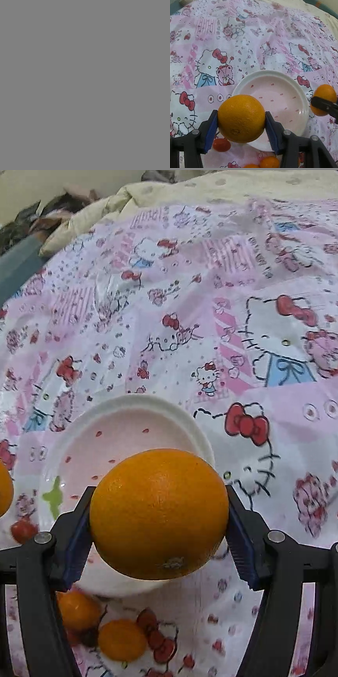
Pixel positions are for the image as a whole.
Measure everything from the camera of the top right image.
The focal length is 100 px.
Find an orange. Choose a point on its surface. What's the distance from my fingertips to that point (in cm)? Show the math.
Where the fingertips would meet: pixel (240, 113), depth ~ 13.1 cm
Orange: pixel (241, 118), depth ~ 9.6 cm
Forward = object depth - fingertip depth = 9.6 - 13.1 = -3.5 cm
Right of the fingertips ~ 0.1 cm
Down from the fingertips ~ -0.4 cm
Distance = sqrt(forward**2 + right**2 + down**2) = sqrt((-3.5)**2 + 0.1**2 + (-0.4)**2) = 3.5 cm
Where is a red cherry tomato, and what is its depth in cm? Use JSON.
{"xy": [221, 144], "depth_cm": 17.2}
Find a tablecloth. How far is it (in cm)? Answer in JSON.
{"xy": [201, 37], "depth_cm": 30.6}
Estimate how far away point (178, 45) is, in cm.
26.8
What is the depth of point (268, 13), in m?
0.368
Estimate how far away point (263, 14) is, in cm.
37.0
